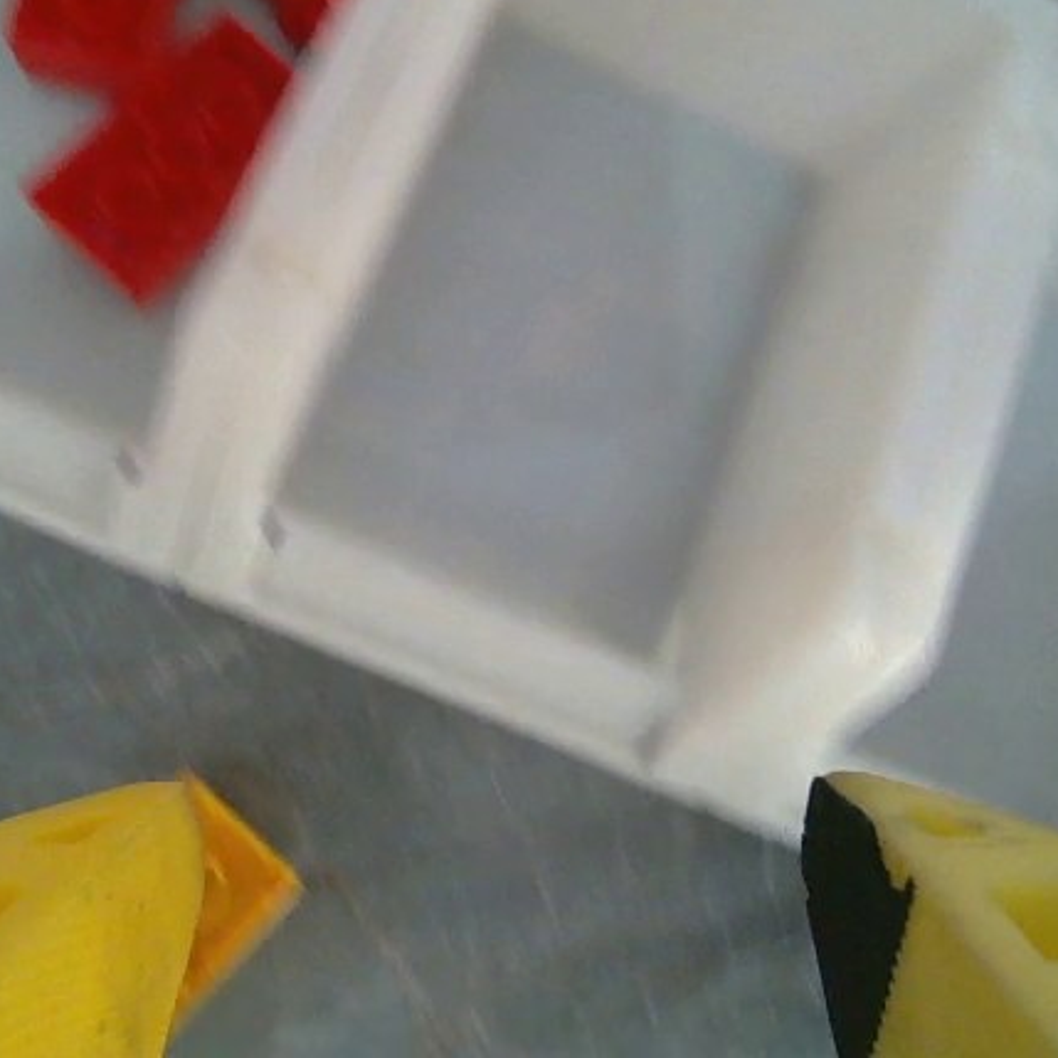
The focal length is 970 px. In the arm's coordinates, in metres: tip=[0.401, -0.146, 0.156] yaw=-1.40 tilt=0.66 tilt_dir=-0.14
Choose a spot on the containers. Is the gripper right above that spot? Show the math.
Containers: pixel (442, 615)
Going straight down, the gripper lands at: (360, 717)
Gap right in the image ≈ 0.012 m
Gap up in the image ≈ 0.022 m
Image right, in the arm's axes = (cos(yaw), sin(yaw)) = (cos(-1.40), sin(-1.40)) = (0.170, -0.985)
Image up, in the arm's axes = (-sin(yaw), cos(yaw)) = (0.985, 0.170)
Move = gap right × image right + gap up × image up = 0.012 × (0.170, -0.985) + 0.022 × (0.985, 0.170) = (0.024, -0.008) m
Goal = tip + move = (0.401, -0.146) + (0.024, -0.008) = (0.425, -0.154) m
Length of the move = √(0.024² + (-0.008)²) = 0.025 m
Lined up (within 0.02 m)? 0.025 ≥ 0.02, so no
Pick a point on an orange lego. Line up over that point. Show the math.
Orange lego: pixel (237, 881)
Going straight down, the gripper lands at: (360, 717)
Gap right in the image ≈ -0.028 m
Gap up in the image ≈ -0.031 m
Image right, in the arm's axes = (cos(yaw), sin(yaw)) = (cos(-1.40), sin(-1.40)) = (0.170, -0.985)
Image up, in the arm's axes = (-sin(yaw), cos(yaw)) = (0.985, 0.170)
Move = gap right × image right + gap up × image up = -0.028 × (0.170, -0.985) + (-0.031) × (0.985, 0.170) = (-0.035, 0.022) m
Goal = tip + move = (0.401, -0.146) + (-0.035, 0.022) = (0.366, -0.124) m
Length of the move = √((-0.035)² + 0.022²) = 0.041 m
Lined up before the move (within 0.02 m)? 0.041 ≥ 0.02, so no
